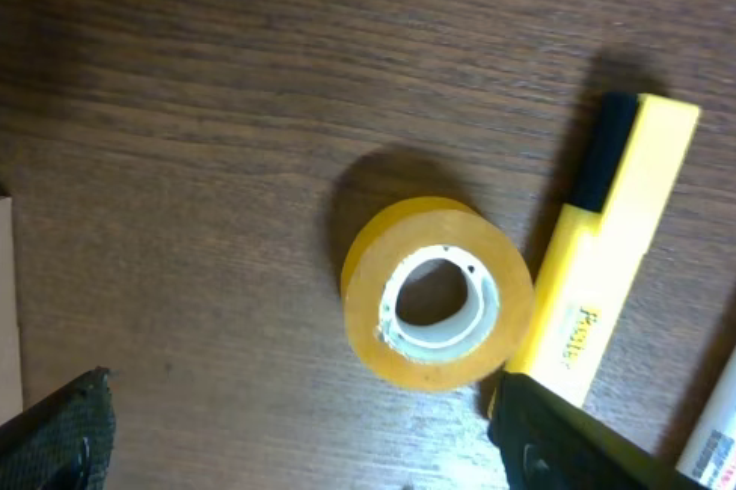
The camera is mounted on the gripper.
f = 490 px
### Distance the end effector must still advance to come level with the yellow highlighter?
(A) 16.5 inches
(B) 8.2 inches
(C) 4.1 inches
(D) 2.1 inches
D

### The yellow highlighter right of the gripper?
(A) Yes
(B) No
A

### Determine, in the wrist camera frame, whether the TCP must shift up or down to point straight at the yellow highlighter.
(A) up
(B) down
A

